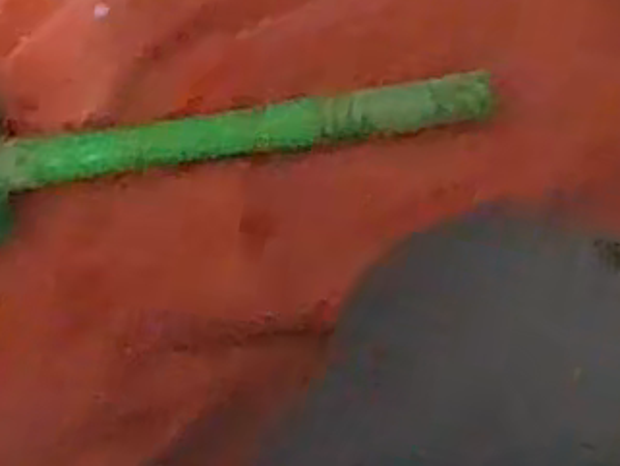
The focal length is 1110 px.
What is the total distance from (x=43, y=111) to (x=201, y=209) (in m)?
0.112

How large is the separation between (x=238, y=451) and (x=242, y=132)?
199mm

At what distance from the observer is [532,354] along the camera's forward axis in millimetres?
668

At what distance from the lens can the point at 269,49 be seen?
0.684m

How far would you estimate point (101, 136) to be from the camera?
0.648 metres

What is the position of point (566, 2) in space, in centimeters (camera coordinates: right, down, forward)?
(15.6, -13.9, 69.3)

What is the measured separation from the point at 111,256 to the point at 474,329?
22.6cm

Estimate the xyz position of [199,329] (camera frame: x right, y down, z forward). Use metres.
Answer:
(-0.068, 0.060, 0.684)

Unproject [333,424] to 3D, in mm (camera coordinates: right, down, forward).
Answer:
(14, 119, 689)

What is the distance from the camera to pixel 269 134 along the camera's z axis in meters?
0.665

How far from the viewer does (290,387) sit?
0.691m

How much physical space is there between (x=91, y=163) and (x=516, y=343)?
0.903ft

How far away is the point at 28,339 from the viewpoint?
0.664 meters

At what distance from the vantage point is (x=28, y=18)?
2.114 ft

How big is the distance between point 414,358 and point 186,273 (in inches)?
5.93

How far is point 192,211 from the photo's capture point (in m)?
0.671

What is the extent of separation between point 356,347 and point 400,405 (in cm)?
4.5

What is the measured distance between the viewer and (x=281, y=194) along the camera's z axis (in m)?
0.678
